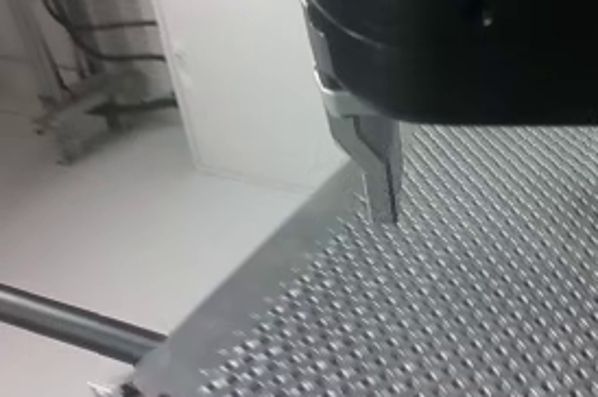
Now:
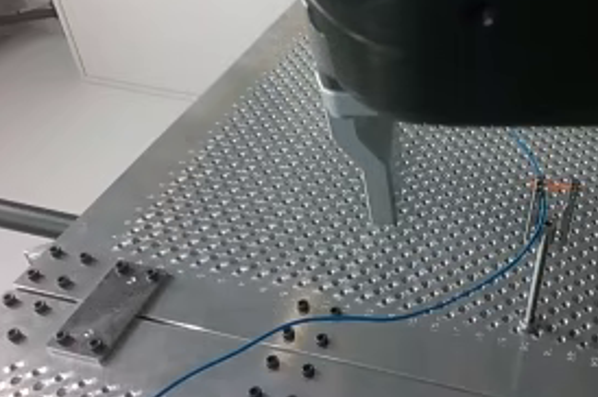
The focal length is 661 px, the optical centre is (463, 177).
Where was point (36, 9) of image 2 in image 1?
[158, 99]
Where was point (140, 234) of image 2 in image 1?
[238, 370]
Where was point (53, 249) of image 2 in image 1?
[125, 387]
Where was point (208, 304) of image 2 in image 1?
out of view
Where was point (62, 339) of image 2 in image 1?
out of view
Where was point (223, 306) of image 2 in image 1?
out of view
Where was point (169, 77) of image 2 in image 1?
[280, 167]
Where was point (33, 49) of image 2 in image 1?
[153, 137]
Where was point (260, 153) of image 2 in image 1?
[392, 260]
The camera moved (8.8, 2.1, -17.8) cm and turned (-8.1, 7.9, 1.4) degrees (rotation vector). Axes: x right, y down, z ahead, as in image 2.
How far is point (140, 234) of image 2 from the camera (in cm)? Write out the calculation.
Same point in image 1: (238, 370)
Lens distortion: small
With the camera's turn undone = (238, 370) rotated by (8.1, -7.9, -1.4) degrees = (144, 287)
Disparity in y = 287 - 234 = 53 px
Pixels from centre = 287 - 177 = 110 px
Depth = (focal length × move down - pixels from centre × move ahead) / disparity = (661 × 2.1 - 110 × (-17.8)) / 53 = (1388.1 - (-1958)) / 53 = 3346.1 / 53 = 63.1 cm
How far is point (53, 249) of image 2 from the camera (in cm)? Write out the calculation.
Same point in image 1: (125, 387)
Lens distortion: small
With the camera's turn undone = (125, 387) rotated by (8.1, -7.9, -1.4) degrees = (20, 310)
Disparity in y = 310 - 249 = 61 px
Pixels from centre = 310 - 177 = 133 px
Depth = (focal length × move down - pixels from centre × move ahead) / disparity = (661 × 2.1 - 133 × (-17.8)) / 61 = (1388.1 - (-2367.4)) / 61 = 3755.5 / 61 = 61.6 cm
